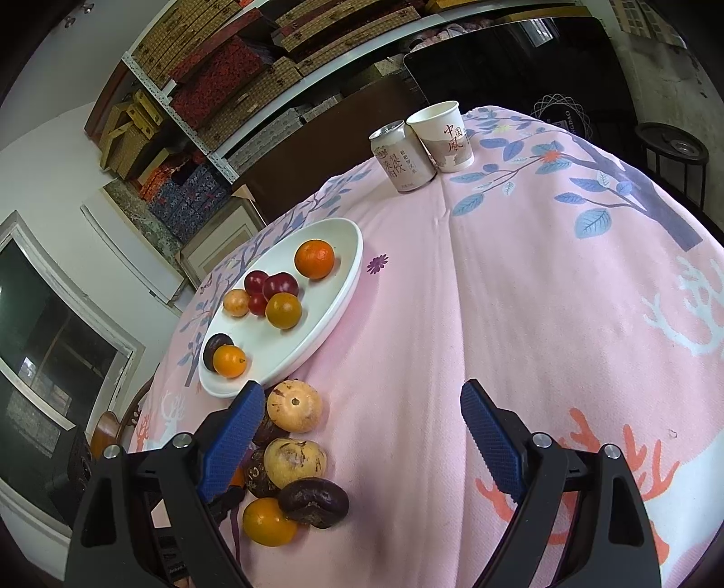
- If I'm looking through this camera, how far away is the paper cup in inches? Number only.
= 10.5
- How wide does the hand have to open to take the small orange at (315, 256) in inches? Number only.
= 1.7
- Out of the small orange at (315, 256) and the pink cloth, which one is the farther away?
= small orange
